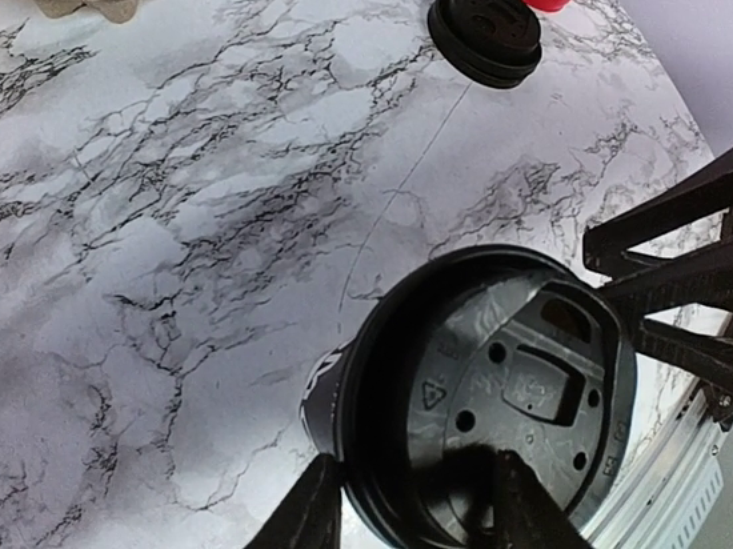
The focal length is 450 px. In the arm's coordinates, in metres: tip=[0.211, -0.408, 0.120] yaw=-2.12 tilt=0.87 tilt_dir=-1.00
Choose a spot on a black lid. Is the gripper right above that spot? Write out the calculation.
Black lid: at (485, 29)
Spot straight below the gripper: (416, 471)
Offset right in the picture ≈ 0.100 m
Offset up in the picture ≈ 0.245 m
Picture right, in the arm's axes = (cos(yaw), sin(yaw)) = (cos(-2.12), sin(-2.12)) = (-0.522, -0.853)
Picture up, in the arm's axes = (-sin(yaw), cos(yaw)) = (0.853, -0.522)
Move = offset right × picture right + offset up × picture up = 0.100 × (-0.522, -0.853) + 0.245 × (0.853, -0.522) = (0.157, -0.213) m
Target = tip + move = (0.211, -0.408) + (0.157, -0.213) = (0.368, -0.621) m
Length of the move = √(0.157² + (-0.213)²) = 0.265 m
Lined up (within 0.02 m)? 0.265 ≥ 0.02, so no
